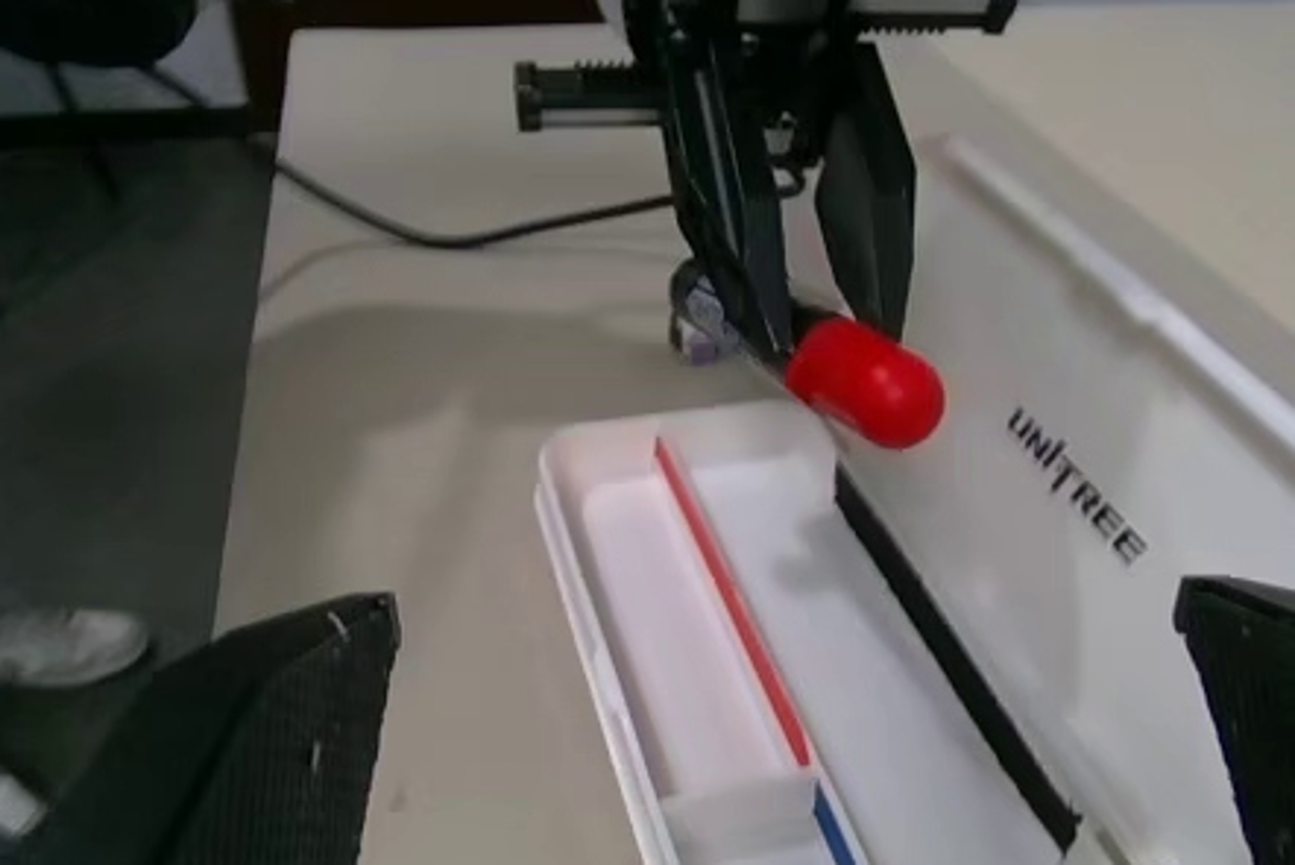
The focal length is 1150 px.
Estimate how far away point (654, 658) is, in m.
0.294
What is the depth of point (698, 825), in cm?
25.0
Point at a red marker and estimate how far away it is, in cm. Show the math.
Pixel: (848, 370)
Edge pixels: (846, 423), (893, 342)
Size in the image = √((893 − 846)² + (423 − 342)²) = 94 px
True size ≈ 1.7 cm
Depth = focal length × true size / size in the image = 1150 × 1.7 / 94 = 20.8 cm
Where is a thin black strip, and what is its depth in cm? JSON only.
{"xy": [980, 699], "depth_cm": 27.9}
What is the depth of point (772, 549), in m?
0.328
